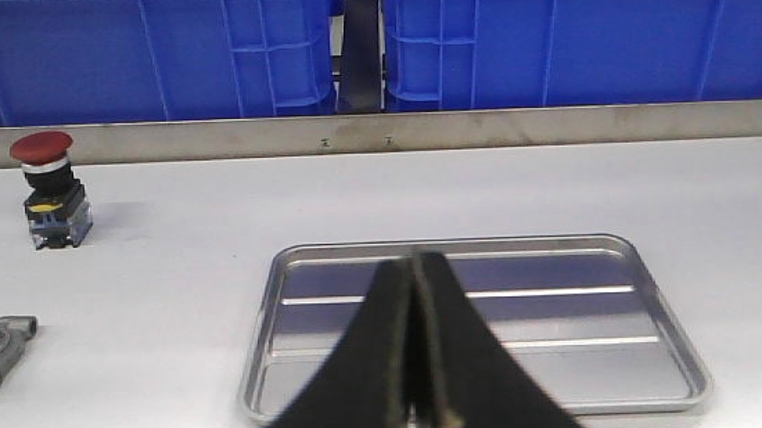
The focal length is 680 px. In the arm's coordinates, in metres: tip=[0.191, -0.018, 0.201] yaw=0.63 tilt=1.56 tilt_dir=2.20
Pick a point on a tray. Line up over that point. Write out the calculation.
Tray: pixel (287, 283)
Where the gripper would land: below the picture
Offset right in the picture ≈ -0.081 m
Offset up in the picture ≈ 0.272 m
Picture right, in the arm's axes = (cos(yaw), sin(yaw)) = (cos(0.63), sin(0.63)) = (0.808, 0.589)
Picture up, in the arm's axes = (-sin(yaw), cos(yaw)) = (-0.589, 0.808)
Move = offset right * picture right + offset up * picture up = -0.081 * (0.808, 0.589) + 0.272 * (-0.589, 0.808) = (-0.226, 0.172) m
Goal = tip + move = (0.191, -0.018) + (-0.226, 0.172) = (-0.035, 0.154) m
Length of the move = sqrt((-0.226)^2 + 0.172^2) = 0.284 m
Lined up before the move (within 0.02 m)? 0.284 >= 0.02, so no
